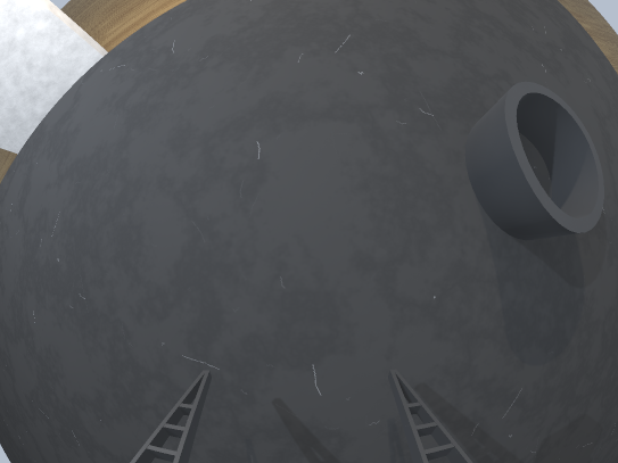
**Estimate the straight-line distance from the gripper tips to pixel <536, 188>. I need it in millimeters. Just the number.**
147

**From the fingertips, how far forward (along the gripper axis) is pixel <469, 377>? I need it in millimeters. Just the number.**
6

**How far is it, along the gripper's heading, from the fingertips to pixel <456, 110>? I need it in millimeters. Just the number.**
80

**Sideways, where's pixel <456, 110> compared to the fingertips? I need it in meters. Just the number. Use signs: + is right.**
0.107

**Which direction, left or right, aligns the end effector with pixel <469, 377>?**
right

